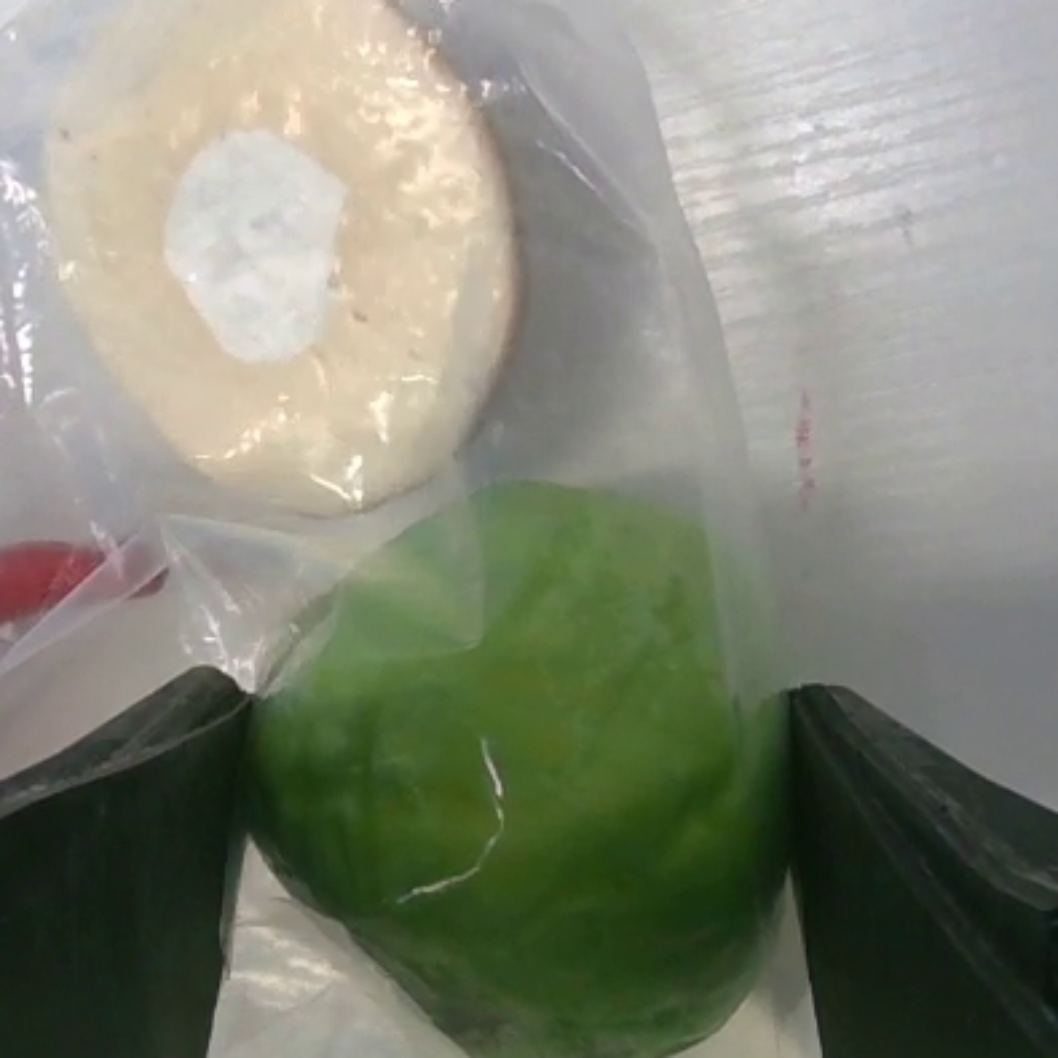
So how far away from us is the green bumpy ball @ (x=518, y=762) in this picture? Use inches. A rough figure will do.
4 in
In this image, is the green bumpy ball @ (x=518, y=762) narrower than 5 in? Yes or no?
yes
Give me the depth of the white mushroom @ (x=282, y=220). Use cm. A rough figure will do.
16 cm
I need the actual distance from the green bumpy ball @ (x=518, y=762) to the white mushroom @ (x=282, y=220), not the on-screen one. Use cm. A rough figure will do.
9 cm
